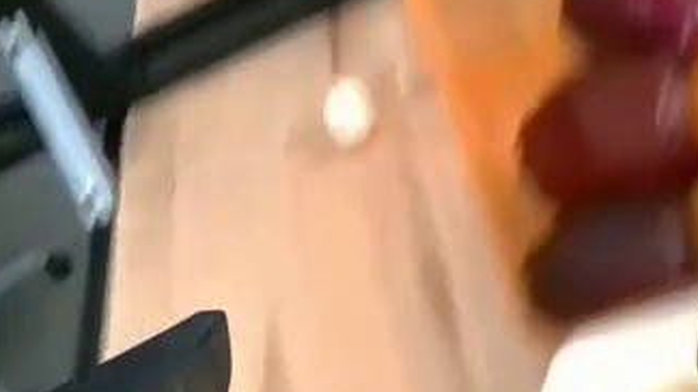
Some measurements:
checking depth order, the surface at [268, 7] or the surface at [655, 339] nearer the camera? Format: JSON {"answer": "surface at [655, 339]"}
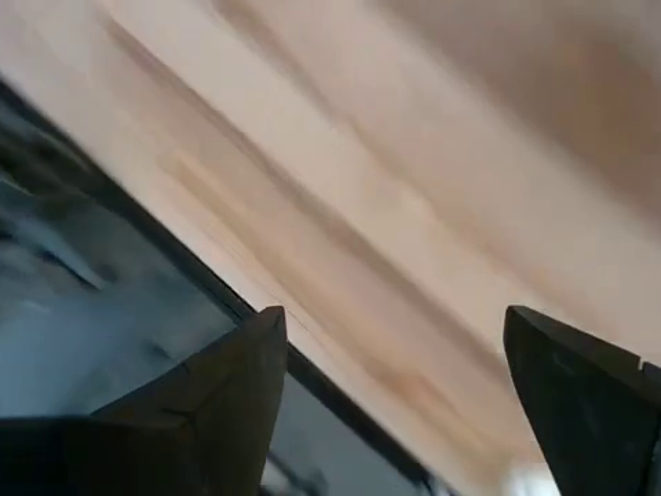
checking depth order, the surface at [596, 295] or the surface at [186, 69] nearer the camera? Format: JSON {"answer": "surface at [596, 295]"}
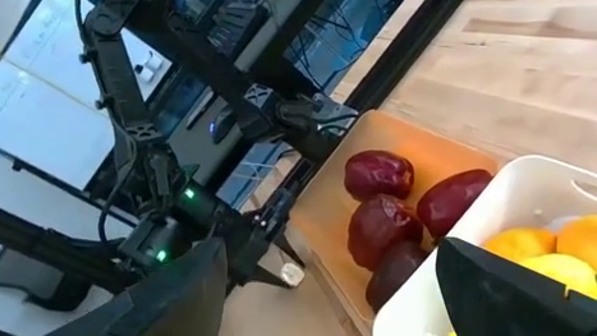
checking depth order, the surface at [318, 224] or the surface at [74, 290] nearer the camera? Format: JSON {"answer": "surface at [318, 224]"}
